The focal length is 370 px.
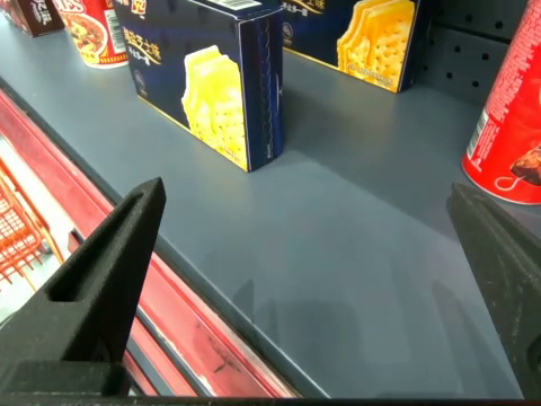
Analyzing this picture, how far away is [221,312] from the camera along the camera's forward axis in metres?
0.206

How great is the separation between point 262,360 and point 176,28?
22.5 centimetres

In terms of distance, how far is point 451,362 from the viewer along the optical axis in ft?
0.589

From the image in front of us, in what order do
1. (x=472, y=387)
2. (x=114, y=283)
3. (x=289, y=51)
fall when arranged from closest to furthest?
1. (x=114, y=283)
2. (x=472, y=387)
3. (x=289, y=51)

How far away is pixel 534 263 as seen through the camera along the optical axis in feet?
0.284

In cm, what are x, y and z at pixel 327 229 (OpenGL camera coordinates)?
(3.8, -1.7, -24.1)

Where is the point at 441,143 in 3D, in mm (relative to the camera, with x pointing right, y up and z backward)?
(140, 49, -297)

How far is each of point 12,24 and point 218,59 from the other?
42.4cm

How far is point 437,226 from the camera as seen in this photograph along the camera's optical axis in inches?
9.40

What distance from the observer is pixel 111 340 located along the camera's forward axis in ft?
0.275

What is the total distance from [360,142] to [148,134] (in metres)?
0.177

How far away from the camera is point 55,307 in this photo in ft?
0.247

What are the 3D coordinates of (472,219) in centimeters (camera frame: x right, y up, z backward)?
(5.9, -0.5, -10.6)

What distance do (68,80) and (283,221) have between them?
290 millimetres

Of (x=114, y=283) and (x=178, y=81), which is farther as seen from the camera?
(x=178, y=81)

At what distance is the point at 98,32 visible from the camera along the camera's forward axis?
14.70 inches

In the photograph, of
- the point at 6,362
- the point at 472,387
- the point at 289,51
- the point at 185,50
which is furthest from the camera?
the point at 289,51

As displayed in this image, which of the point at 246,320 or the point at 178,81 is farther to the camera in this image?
the point at 178,81

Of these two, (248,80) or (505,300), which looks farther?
(248,80)

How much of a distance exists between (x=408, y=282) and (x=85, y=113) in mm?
307

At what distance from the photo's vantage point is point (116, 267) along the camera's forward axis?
8.9 centimetres

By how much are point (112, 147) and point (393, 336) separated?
252mm

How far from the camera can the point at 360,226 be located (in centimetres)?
24.2
